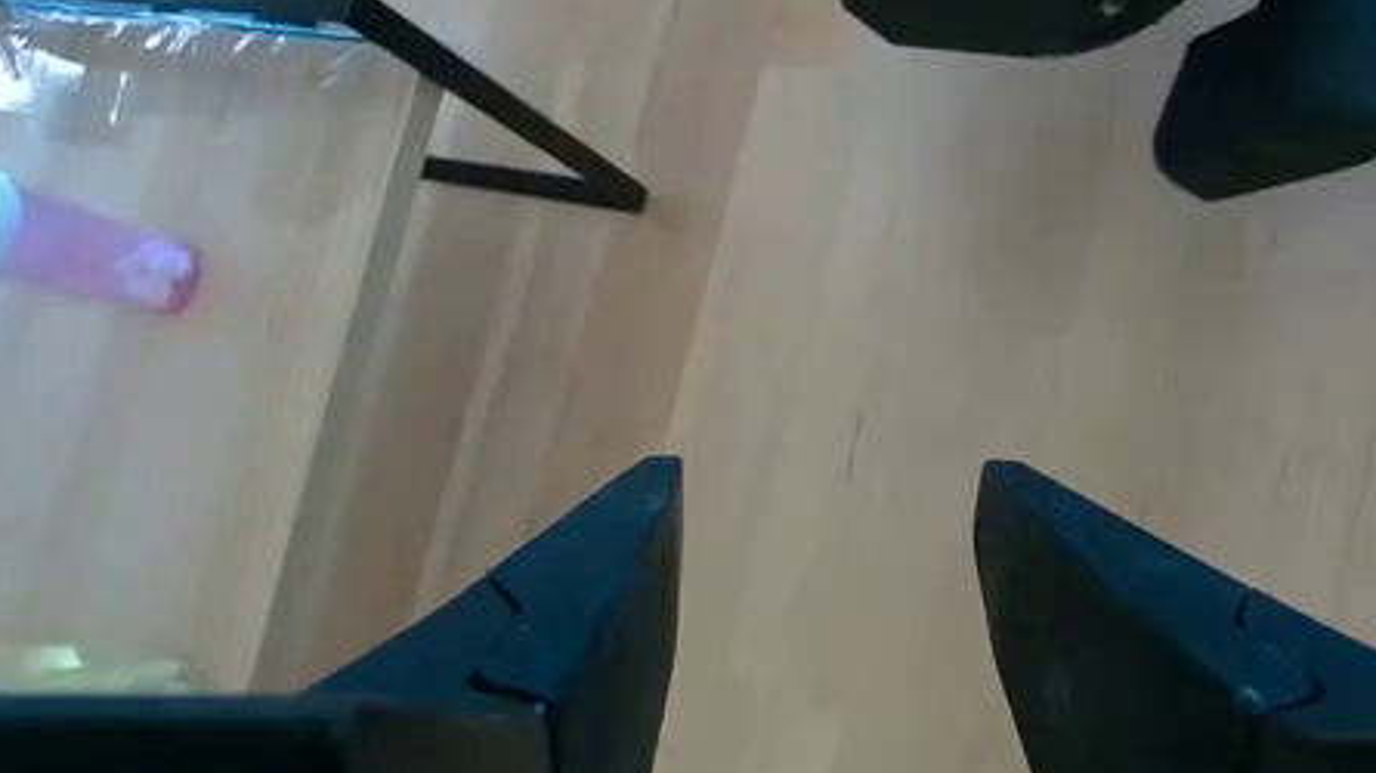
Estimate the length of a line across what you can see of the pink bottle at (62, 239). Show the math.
Actual size: about 2.3 cm
Edges: (53, 290), (69, 204)
Size in pixels = sqrt((69 - 53)^2 + (290 - 204)^2) = 87 px
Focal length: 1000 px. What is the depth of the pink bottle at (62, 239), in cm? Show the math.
Distance = focal length * actual size / size in pixels = 1000 * 2.3 / 87 = 26.4 cm
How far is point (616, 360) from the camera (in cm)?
41.1
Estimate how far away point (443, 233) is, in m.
0.451
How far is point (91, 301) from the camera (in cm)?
31.1
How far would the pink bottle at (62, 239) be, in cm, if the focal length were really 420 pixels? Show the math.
Distance = focal length * actual size / size in pixels = 420 * 2.3 / 87 = 11.1 cm
